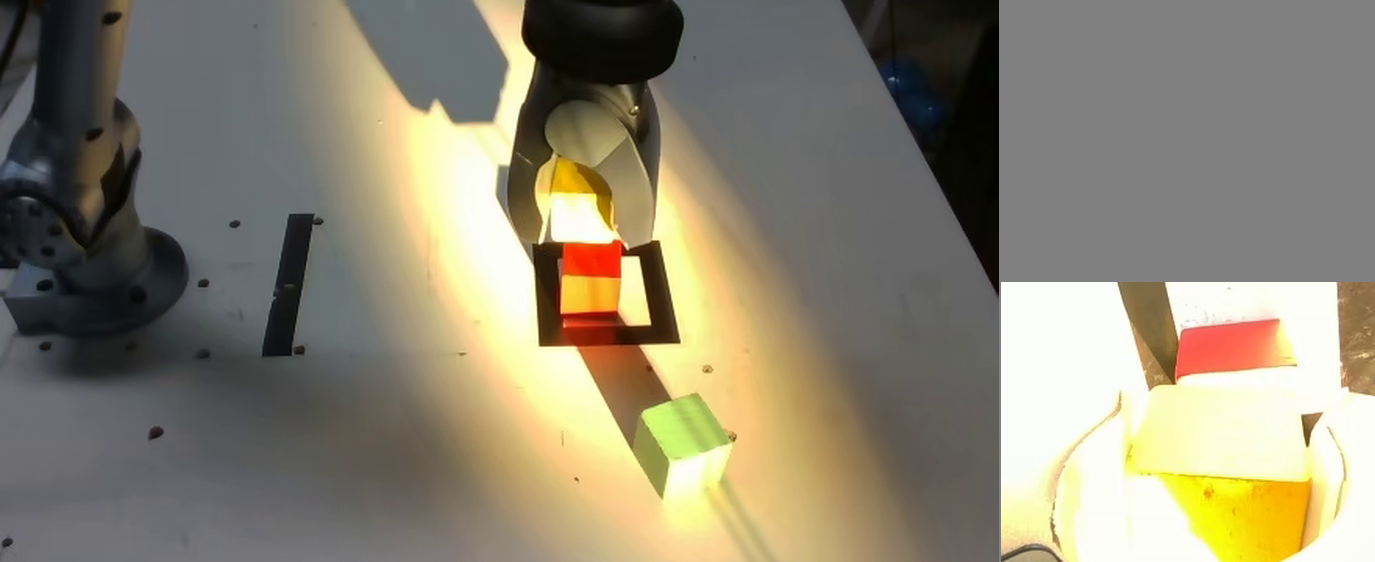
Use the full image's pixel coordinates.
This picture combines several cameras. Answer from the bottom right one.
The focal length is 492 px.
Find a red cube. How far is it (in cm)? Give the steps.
Location: (1232, 346)
Edges: (1177, 353), (1288, 340)
Size in the image = sqrt((1288 - 1177)^2 + (353 - 340)^2) = 112 px
Real size ≈ 3.9 cm
Distance = focal length * real size / size in the image = 492 * 3.9 / 112 = 17.1 cm
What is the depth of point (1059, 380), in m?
0.218
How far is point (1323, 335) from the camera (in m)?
0.190
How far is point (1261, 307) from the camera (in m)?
0.187
